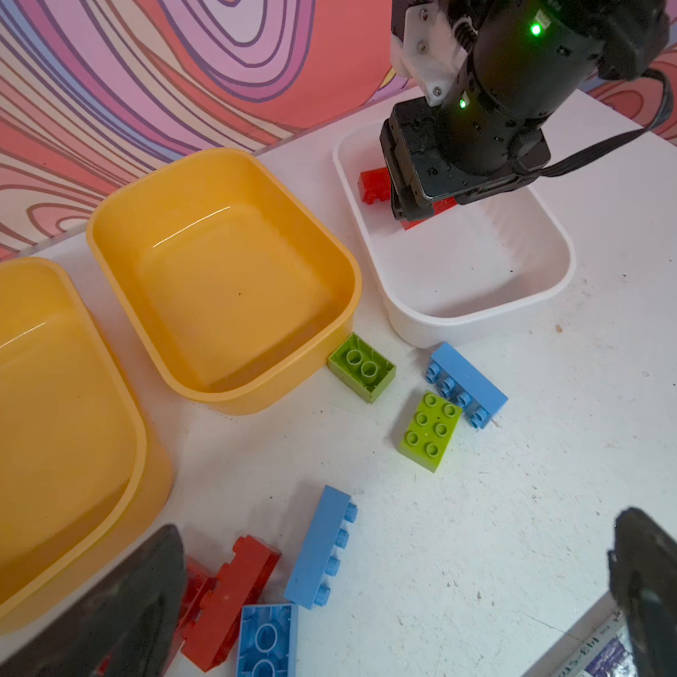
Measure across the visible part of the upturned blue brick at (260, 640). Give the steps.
True size ≈ 3.5 cm
Edge pixels: (239, 640), (297, 640)
Size in pixels = 297 − 239 = 58 px
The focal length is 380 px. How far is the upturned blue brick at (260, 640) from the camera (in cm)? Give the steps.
Depth = focal length × true size ÷ size in pixels = 380 × 3.5 ÷ 58 = 22.9 cm
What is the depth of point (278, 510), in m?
0.278
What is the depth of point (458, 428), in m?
0.306
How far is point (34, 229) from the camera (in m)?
0.427
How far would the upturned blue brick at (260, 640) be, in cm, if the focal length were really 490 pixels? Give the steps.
Depth = focal length × true size ÷ size in pixels = 490 × 3.5 ÷ 58 = 29.6 cm
